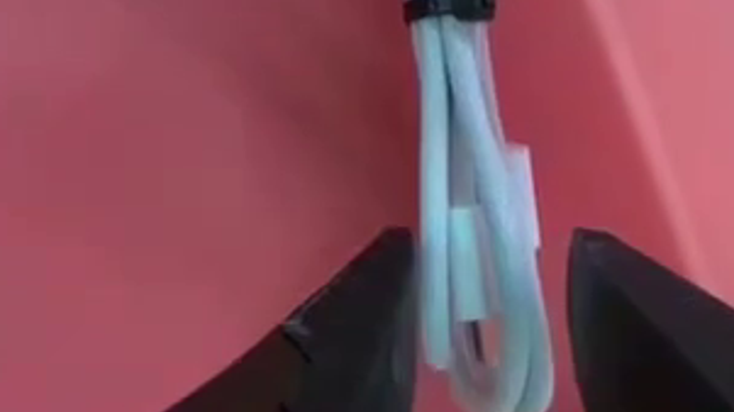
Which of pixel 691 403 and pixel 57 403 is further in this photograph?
pixel 57 403

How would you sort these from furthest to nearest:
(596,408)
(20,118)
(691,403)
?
1. (20,118)
2. (596,408)
3. (691,403)

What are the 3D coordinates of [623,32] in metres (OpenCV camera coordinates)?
(0.046, -0.031, 0.137)

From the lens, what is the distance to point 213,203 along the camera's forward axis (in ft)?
0.449

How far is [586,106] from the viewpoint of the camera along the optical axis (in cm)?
14.0

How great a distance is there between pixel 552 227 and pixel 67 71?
0.286 feet

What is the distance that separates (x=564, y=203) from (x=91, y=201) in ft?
0.268

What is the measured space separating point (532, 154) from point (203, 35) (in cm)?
6.0

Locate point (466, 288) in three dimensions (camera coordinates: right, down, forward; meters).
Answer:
(0.015, 0.012, 0.114)

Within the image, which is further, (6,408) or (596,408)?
(6,408)

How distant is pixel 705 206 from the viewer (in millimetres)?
145

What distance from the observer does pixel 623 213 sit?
0.144 meters

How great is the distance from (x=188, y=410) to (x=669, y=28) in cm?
11.1

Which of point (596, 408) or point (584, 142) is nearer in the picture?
point (596, 408)

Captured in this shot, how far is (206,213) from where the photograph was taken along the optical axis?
137mm

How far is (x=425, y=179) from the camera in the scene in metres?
0.115

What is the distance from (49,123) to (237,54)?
0.105 ft

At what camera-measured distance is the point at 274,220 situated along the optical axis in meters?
0.138

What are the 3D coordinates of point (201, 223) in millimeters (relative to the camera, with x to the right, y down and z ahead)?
(-27, 2, 137)

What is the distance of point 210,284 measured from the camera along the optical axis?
13.9 centimetres

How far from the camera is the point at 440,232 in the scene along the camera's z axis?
114 millimetres

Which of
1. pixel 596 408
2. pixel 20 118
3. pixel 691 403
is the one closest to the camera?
pixel 691 403

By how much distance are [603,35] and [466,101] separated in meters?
0.041
